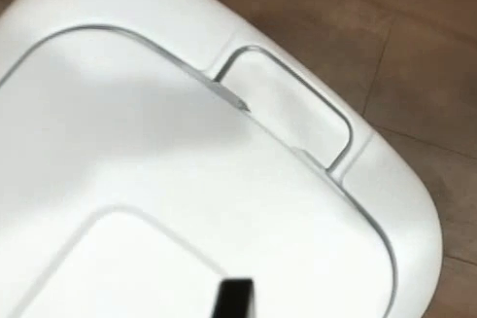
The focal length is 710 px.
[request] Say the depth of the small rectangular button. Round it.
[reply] about 43 cm
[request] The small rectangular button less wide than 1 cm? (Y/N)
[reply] N
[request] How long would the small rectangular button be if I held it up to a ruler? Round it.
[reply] about 9 cm
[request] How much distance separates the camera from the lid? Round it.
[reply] about 41 cm
